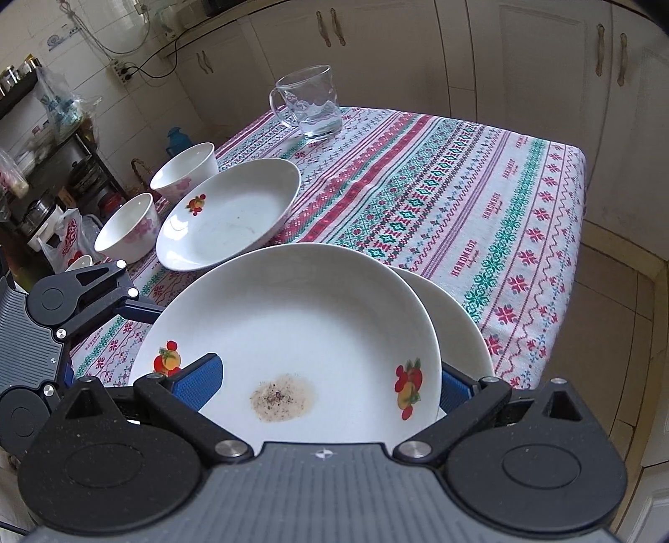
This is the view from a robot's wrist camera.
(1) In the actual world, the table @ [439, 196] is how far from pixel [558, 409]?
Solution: Approximately 0.246 m.
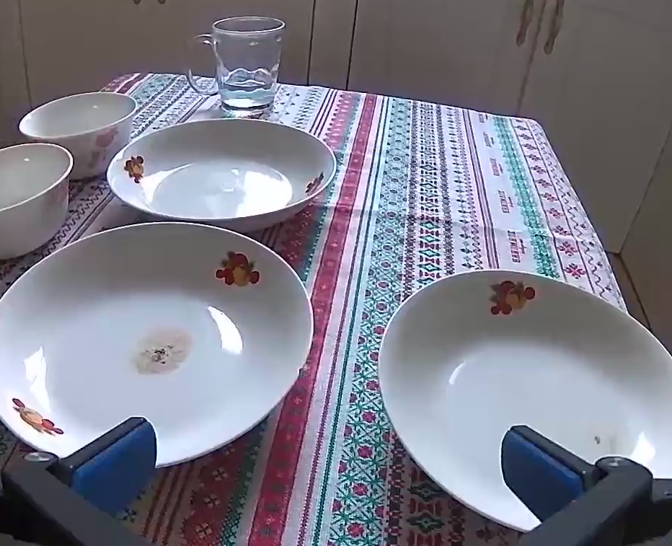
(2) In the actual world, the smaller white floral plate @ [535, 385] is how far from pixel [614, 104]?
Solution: Approximately 1.003 m.
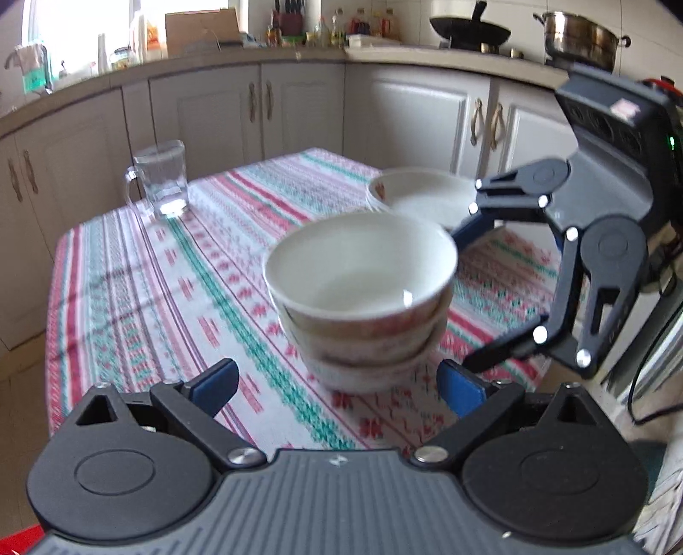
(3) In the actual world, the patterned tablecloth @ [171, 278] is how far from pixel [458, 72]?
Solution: Approximately 0.916 m.
